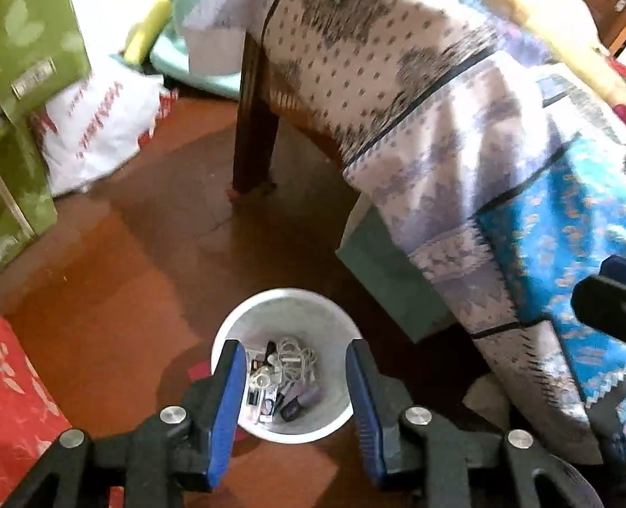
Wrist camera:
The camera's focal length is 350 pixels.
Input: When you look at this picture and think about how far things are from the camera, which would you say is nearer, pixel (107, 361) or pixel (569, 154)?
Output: Pixel (569, 154).
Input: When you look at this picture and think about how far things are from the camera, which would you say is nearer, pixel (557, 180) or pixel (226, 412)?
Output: Pixel (226, 412).
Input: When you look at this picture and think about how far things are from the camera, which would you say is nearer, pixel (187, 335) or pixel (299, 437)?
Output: Pixel (299, 437).
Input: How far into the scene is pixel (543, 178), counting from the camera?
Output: ~0.255 m.
